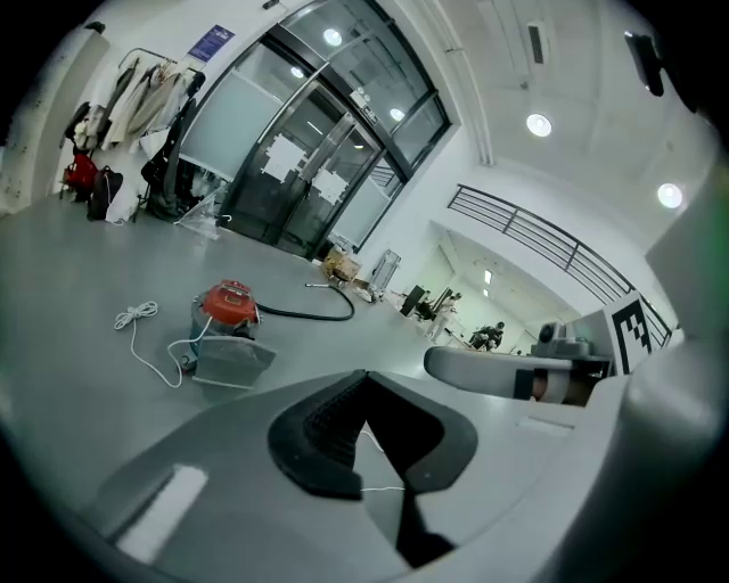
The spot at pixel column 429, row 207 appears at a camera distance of 3.85 m.
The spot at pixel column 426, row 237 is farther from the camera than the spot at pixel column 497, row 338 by 0.93 m.
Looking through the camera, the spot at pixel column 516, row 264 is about 2.87 m away.
